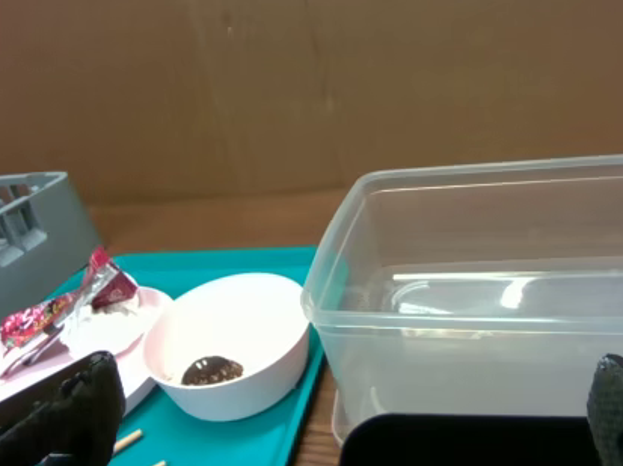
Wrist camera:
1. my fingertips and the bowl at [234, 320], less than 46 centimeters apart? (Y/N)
Y
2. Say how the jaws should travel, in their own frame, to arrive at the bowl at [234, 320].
left: 9.5 centimeters, down: 17.5 centimeters, forward: 23.8 centimeters
